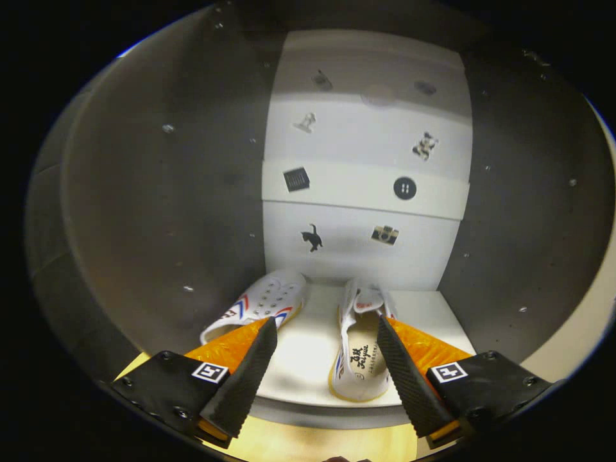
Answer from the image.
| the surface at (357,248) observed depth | 34.2 cm |
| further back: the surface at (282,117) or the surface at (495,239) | The surface at (282,117) |
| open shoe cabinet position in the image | (172,212) |
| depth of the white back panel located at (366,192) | 31.1 cm |
